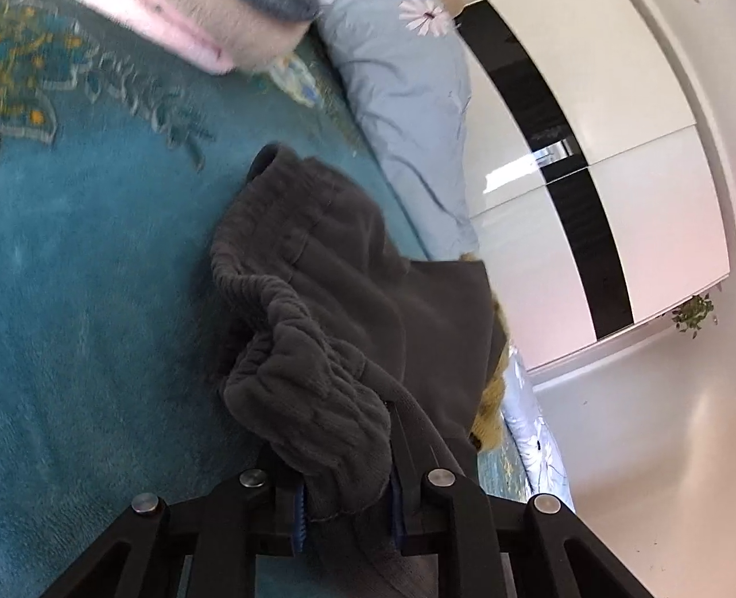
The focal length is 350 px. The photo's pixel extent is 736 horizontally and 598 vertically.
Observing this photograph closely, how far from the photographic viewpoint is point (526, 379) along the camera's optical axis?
93.7cm

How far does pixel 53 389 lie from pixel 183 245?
0.295ft

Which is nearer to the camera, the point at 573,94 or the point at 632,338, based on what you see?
the point at 573,94

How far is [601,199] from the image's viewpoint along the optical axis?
5.201ft

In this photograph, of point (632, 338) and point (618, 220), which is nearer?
point (618, 220)

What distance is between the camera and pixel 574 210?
5.438 ft

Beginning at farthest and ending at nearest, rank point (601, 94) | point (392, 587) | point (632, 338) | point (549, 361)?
point (632, 338) → point (549, 361) → point (601, 94) → point (392, 587)

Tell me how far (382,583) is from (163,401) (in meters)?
0.099

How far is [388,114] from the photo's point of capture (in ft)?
2.118

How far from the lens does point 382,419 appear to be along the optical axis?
0.298ft

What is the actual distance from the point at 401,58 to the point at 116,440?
0.804 m

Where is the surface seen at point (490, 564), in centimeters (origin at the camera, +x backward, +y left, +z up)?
(-4.8, -2.4, -4.8)

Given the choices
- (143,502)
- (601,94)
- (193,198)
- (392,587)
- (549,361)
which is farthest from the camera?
(549,361)

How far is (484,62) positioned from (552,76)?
0.377m

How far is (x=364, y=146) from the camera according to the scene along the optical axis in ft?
2.062

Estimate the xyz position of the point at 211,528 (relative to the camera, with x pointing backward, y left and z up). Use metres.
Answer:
(-0.055, 0.031, -0.047)

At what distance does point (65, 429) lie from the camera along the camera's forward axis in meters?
0.067

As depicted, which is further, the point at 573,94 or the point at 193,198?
the point at 573,94

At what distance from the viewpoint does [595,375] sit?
2633 millimetres

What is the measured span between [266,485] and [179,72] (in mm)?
259

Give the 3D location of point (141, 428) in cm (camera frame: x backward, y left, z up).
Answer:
(-9.1, 7.3, -4.2)

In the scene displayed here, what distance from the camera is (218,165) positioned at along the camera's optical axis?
191 millimetres

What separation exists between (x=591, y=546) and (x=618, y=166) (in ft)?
6.965
